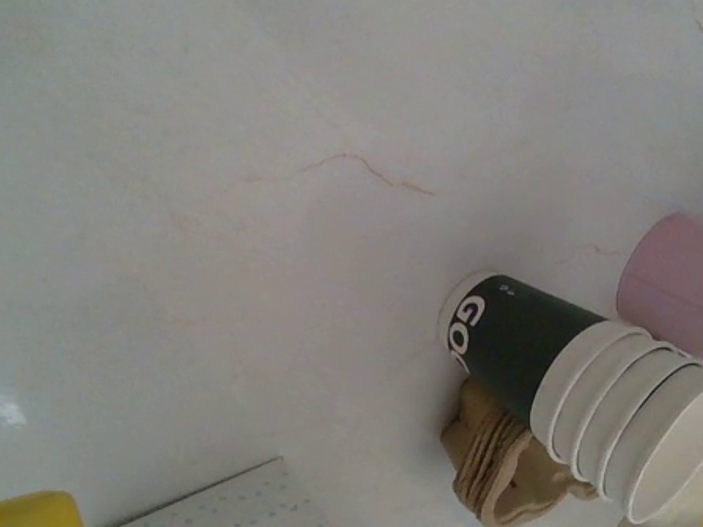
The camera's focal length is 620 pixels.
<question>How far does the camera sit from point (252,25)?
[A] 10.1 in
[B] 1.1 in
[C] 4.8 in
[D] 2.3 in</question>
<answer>[A]</answer>
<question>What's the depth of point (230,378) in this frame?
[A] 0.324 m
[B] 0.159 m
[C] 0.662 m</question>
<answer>[A]</answer>
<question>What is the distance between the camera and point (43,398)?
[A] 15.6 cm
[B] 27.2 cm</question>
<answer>[B]</answer>
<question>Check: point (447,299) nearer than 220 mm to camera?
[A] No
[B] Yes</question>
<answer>[A]</answer>
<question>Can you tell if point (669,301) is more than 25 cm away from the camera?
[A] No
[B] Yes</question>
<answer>[B]</answer>
